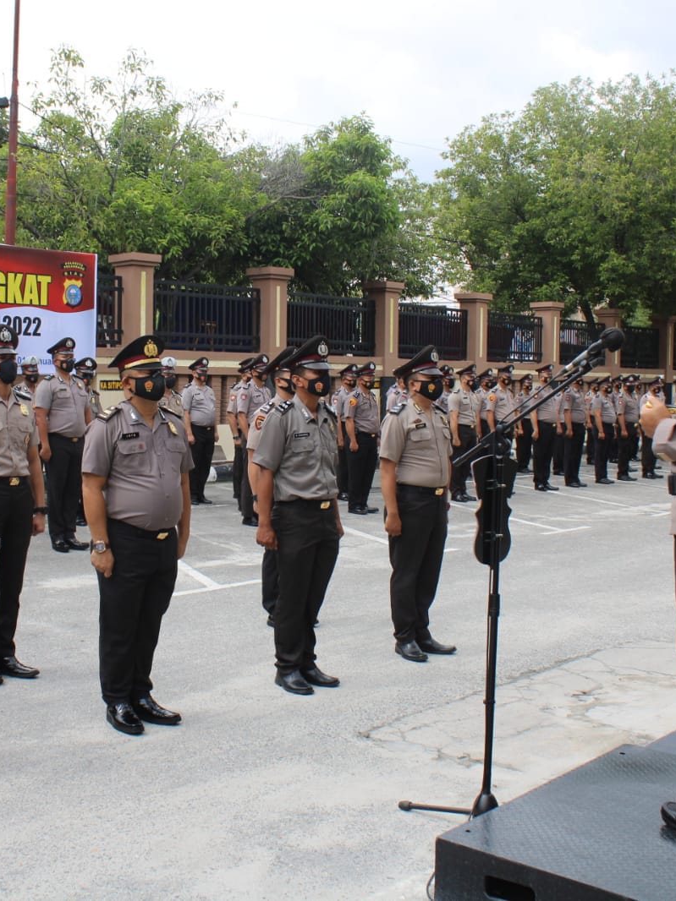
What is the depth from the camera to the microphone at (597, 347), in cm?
392.6
